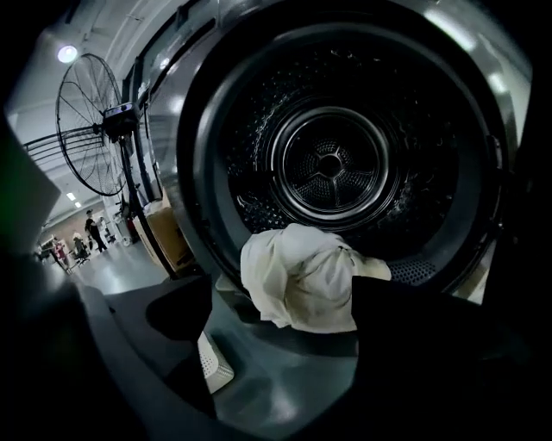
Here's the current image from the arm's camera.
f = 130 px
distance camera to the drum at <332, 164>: 51 cm
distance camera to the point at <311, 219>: 60 cm
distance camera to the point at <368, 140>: 41 cm
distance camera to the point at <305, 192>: 59 cm
